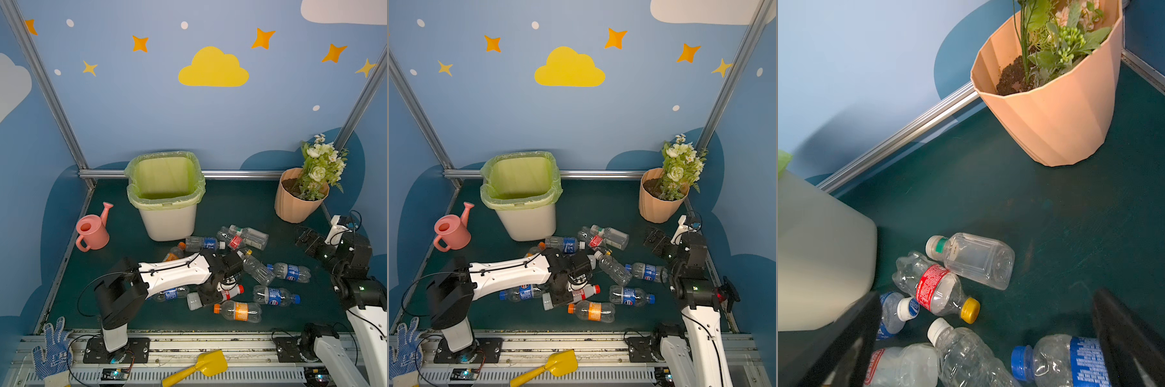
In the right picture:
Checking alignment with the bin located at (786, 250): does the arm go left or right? It's left for the bin located at (786, 250).
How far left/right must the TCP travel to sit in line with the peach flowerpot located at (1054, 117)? About 9.5 cm right, I think.
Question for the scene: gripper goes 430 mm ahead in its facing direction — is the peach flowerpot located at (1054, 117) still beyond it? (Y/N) N
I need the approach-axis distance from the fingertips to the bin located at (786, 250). 19.4 cm.
